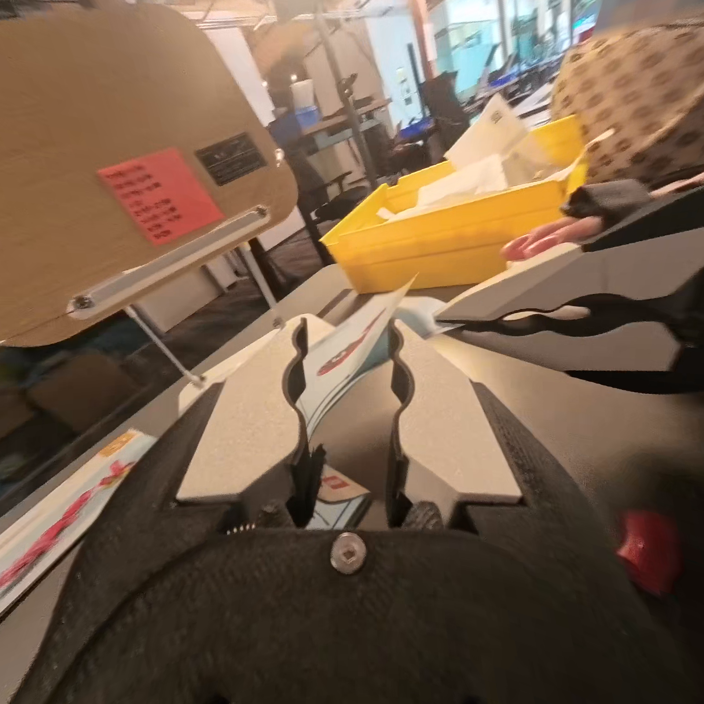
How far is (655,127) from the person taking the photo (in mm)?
339

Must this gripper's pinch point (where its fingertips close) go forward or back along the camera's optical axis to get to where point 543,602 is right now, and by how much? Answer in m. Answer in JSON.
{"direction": "back", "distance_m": 0.107}

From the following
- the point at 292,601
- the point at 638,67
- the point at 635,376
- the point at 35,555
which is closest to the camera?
the point at 292,601

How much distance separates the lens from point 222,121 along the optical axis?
0.330 metres

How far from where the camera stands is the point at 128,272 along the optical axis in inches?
10.49

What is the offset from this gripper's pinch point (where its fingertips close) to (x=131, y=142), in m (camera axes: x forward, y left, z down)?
(0.136, 0.216, -0.189)

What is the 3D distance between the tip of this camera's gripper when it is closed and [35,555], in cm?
36.7

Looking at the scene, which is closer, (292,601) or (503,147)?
(292,601)

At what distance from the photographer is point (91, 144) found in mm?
274

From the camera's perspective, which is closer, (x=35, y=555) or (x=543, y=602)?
(x=543, y=602)

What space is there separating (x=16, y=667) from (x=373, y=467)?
0.268 m

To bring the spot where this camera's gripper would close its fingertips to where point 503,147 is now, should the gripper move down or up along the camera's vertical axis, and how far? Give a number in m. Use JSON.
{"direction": "up", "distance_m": 0.251}

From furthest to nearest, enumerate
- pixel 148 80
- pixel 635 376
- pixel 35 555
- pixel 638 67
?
pixel 638 67 → pixel 148 80 → pixel 35 555 → pixel 635 376

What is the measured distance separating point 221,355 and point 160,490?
0.460 metres

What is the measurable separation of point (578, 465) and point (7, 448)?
3.134 m

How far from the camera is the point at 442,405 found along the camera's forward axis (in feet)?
0.281

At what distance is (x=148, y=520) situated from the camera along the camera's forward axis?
5.8cm

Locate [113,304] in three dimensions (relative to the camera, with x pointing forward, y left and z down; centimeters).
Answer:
(27.1, 21.9, -4.4)

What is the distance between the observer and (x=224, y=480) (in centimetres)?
6.5

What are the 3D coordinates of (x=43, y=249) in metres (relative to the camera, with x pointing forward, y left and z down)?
(0.255, 0.266, -0.088)

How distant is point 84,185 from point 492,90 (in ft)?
17.805

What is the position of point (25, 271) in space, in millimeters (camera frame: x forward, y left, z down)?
(250, 276, -68)

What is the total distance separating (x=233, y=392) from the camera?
0.293 feet

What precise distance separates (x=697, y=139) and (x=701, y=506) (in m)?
0.413

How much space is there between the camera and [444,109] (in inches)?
71.27

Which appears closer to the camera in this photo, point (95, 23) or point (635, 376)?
point (635, 376)

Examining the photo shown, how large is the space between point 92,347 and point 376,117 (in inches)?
143.99
